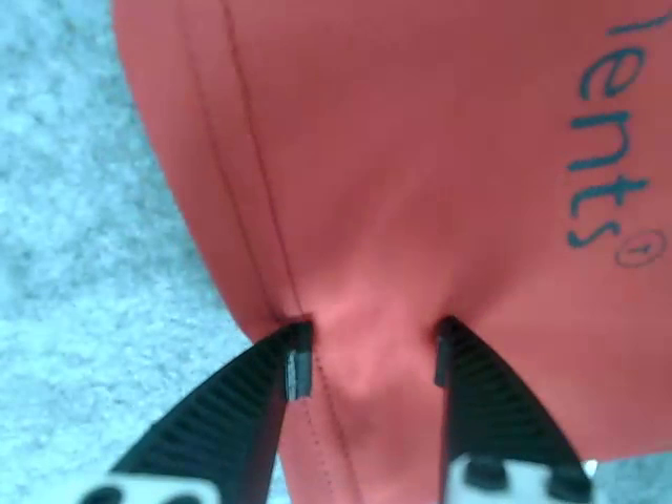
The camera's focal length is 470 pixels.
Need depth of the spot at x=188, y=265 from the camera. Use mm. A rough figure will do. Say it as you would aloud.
One hundred forty millimetres.
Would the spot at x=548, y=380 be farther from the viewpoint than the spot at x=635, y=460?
No.
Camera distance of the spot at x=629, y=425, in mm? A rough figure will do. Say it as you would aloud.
One hundred forty-two millimetres.
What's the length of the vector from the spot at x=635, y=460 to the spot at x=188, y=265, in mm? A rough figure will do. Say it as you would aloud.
One hundred sixty-six millimetres.
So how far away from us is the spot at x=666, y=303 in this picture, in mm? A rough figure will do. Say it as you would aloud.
One hundred thirty-one millimetres.
